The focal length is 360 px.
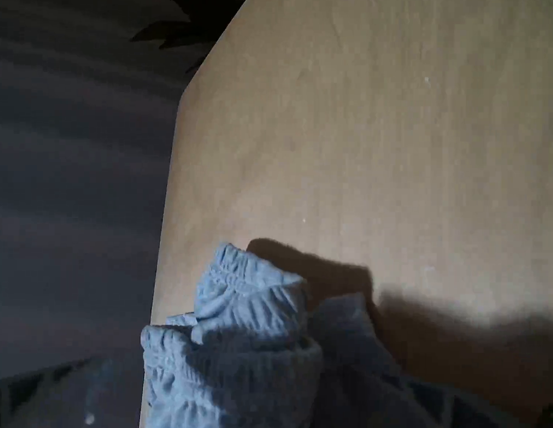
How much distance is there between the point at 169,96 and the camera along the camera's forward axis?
98.0cm

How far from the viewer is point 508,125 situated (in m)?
0.10

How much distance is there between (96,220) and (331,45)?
31.68 inches

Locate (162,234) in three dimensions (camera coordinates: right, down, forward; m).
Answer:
(-0.134, 0.021, 0.414)

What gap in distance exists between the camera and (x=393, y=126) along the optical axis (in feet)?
0.44

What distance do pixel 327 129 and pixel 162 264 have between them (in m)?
0.28

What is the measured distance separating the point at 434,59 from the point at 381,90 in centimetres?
2.5

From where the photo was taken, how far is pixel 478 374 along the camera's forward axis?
89mm

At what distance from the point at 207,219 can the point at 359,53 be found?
0.572 feet

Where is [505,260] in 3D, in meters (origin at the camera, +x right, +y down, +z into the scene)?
(0.059, 0.011, 0.091)

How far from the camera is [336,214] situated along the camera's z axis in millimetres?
153

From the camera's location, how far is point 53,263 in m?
0.76

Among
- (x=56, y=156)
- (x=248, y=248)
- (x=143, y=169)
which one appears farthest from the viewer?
(x=143, y=169)

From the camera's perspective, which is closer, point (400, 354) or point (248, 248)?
point (400, 354)

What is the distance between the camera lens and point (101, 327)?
0.79m

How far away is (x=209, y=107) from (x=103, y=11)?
2.804ft

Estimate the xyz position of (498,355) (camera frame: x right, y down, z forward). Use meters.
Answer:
(0.057, 0.034, 0.086)

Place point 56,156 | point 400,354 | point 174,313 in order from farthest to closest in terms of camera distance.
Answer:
point 56,156 → point 174,313 → point 400,354

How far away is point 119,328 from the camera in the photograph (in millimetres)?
816

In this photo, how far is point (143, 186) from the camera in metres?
0.90

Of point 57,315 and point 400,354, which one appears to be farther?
point 57,315

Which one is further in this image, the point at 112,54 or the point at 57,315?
the point at 112,54
